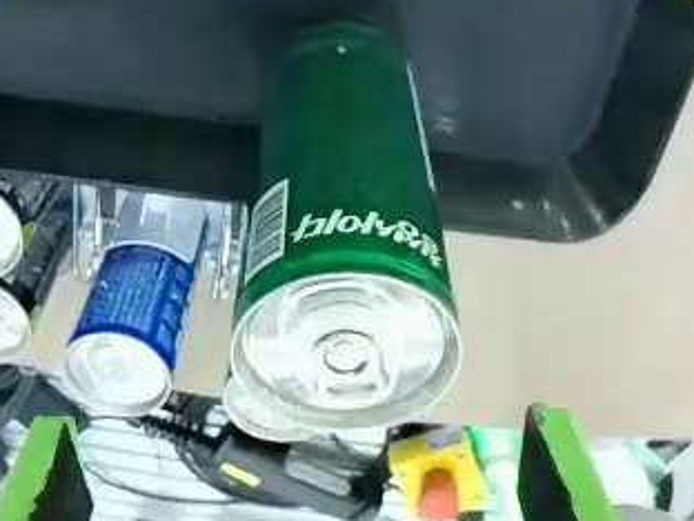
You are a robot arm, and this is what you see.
> From where this photo was taken, how far away is pixel (147, 281), in inches?
Roughly 14.9 inches
> Of pixel (207, 404) and pixel (32, 350), which lies nearer to the camera?
Pixel (32, 350)
> Pixel (32, 350) from pixel (147, 281), distance, in inches?
Roughly 8.4 inches
